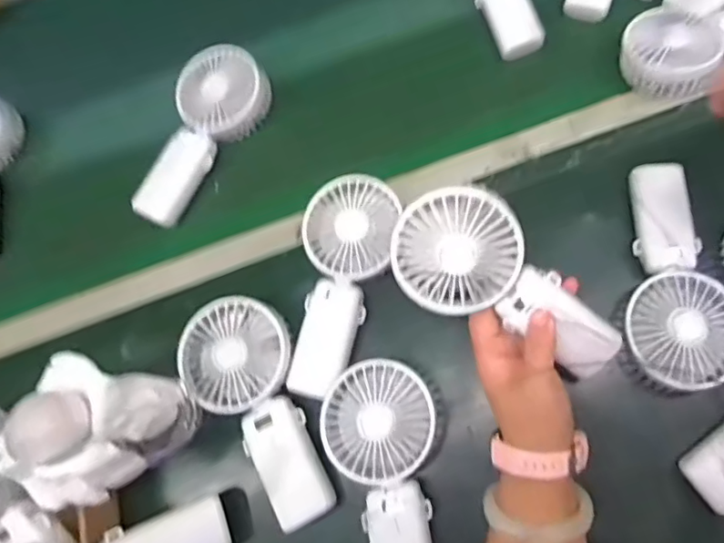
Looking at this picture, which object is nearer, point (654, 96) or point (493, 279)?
point (493, 279)

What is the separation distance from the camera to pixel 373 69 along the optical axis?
61.8cm

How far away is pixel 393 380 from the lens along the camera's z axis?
444 mm

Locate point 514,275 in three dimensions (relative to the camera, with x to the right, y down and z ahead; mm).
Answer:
(104, 2, 370)

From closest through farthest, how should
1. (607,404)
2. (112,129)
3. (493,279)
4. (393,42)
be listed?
(493,279) < (607,404) < (393,42) < (112,129)

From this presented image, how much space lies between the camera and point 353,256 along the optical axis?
0.480 meters

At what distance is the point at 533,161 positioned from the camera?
1.618ft

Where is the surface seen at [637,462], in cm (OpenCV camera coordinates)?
(21.2, 14.6, 41.7)

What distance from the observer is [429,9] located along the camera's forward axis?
2.061 feet

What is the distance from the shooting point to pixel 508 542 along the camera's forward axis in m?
0.392

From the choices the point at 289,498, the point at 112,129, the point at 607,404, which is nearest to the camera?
the point at 607,404

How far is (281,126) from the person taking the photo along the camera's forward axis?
0.612m

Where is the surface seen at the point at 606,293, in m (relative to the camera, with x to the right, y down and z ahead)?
(0.215, 0.020, 0.465)

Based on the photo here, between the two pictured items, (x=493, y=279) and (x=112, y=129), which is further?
(x=112, y=129)

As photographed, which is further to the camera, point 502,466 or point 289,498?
point 289,498

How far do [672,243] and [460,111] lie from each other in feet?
0.939

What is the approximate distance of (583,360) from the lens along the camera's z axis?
0.385 m

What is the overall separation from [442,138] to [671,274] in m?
0.303

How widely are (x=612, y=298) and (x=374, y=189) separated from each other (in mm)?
228

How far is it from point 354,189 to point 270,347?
14.7 cm

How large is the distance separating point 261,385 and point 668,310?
32.8 centimetres

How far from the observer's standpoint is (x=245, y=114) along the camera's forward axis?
1.871ft

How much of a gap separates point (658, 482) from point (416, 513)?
0.605 feet
